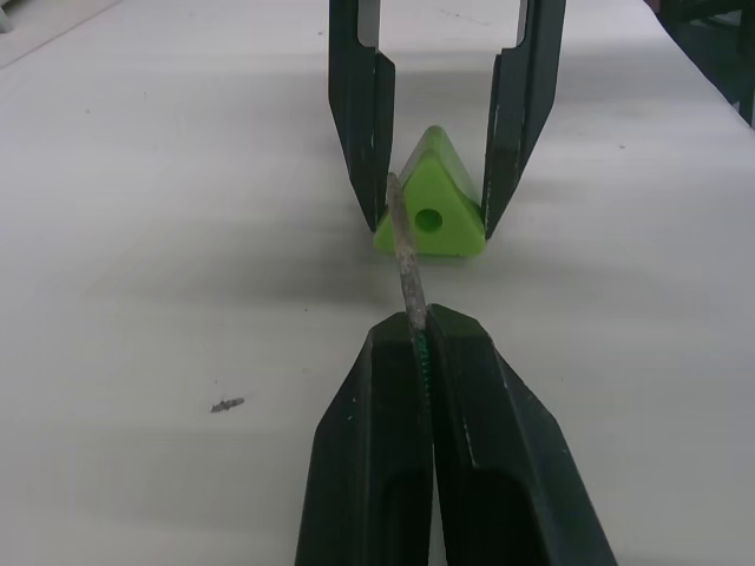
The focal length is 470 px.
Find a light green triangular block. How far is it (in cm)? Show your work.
Pixel: (446, 224)
Edges: (424, 132), (453, 254)
Size in pixels = √((453 − 424)² + (254 − 132)²) = 125 px
Real size ≈ 3.7 cm
Distance from the camera = focal length × real size ÷ size in pixels = 470 × 3.7 ÷ 125 = 13.9 cm
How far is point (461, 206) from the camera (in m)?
0.126
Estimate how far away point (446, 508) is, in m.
0.066
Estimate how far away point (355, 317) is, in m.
0.123
